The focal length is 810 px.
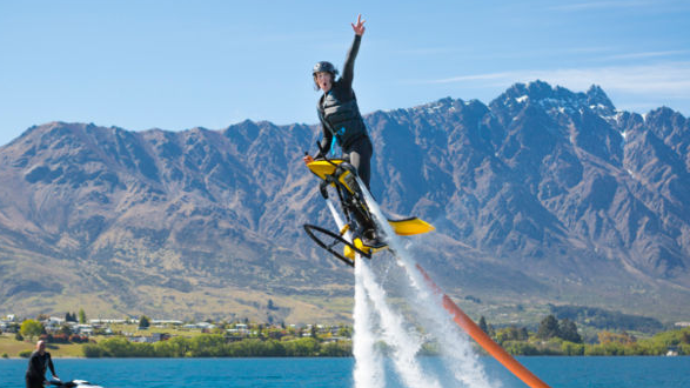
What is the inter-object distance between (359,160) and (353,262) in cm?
315

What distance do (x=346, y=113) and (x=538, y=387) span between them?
880 cm

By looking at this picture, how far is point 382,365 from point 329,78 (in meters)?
9.65

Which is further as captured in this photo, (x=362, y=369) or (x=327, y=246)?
(x=362, y=369)

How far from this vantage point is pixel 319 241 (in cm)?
2131

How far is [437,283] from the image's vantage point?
22.1 metres

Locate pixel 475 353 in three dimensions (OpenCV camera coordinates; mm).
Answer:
(3757, 4597, 23656)

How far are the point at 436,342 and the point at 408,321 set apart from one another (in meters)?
1.10

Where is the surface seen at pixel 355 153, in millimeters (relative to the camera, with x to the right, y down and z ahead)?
(263, -1020, 20534)

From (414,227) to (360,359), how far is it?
6.47m

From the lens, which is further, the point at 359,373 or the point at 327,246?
the point at 359,373

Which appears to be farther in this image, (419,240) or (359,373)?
(359,373)

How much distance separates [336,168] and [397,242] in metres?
2.55

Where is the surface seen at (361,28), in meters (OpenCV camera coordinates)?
(0.40, -4.01, 19.87)

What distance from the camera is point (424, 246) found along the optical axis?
22.0 meters

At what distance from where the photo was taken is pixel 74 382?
52.2 meters

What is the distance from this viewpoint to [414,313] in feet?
76.2

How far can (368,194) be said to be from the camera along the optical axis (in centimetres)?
2024

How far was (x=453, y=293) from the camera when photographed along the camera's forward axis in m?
22.7

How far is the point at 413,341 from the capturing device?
975 inches

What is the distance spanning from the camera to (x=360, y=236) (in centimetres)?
2094
